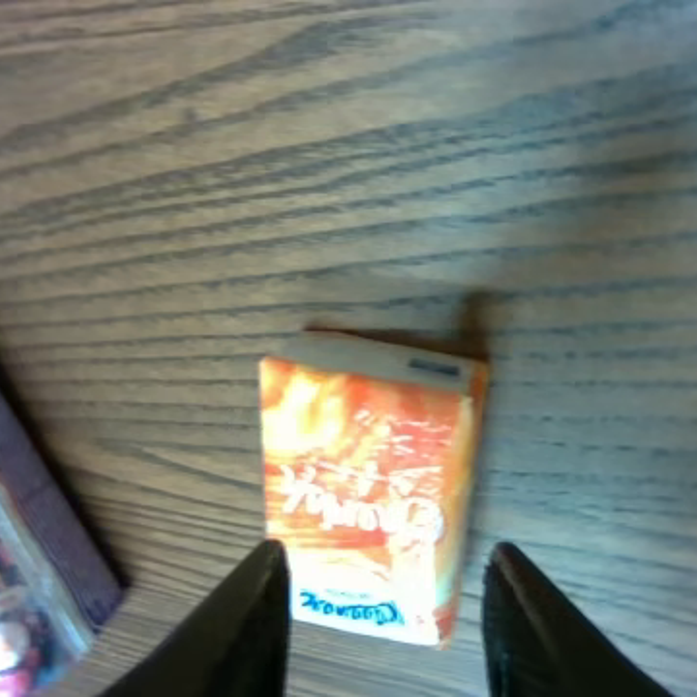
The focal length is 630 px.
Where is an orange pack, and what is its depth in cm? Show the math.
Pixel: (370, 403)
Edge pixels: (266, 474), (467, 500)
Span in pixels = √((467 − 266)² + (500 − 474)²) = 203 px
Real span ≈ 4.4 cm
Depth = focal length × real span / span in pixels = 630 × 4.4 / 203 = 13.7 cm
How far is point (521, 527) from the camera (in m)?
0.170
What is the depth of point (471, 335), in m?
0.158
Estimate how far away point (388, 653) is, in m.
0.200
